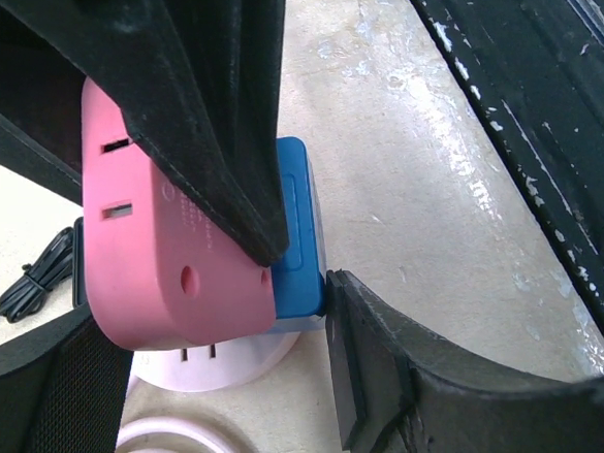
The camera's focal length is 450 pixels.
In standard pixel coordinates, does the blue socket block at (x=297, y=271) have a larger x-coordinate than the pink block at (x=179, y=290)? Return JSON.

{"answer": "yes"}

Assuming the lens faces south, is the pink block at (x=179, y=290) west or east of the blue socket block at (x=297, y=271)? Return JSON.

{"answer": "east"}

